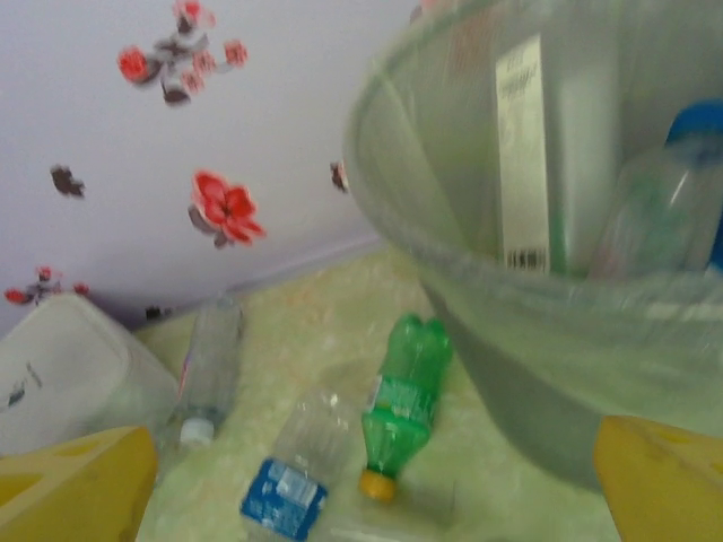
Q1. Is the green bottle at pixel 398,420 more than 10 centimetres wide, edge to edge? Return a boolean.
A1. false

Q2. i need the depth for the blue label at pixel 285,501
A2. ~34 centimetres

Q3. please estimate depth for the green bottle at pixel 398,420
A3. ~36 centimetres

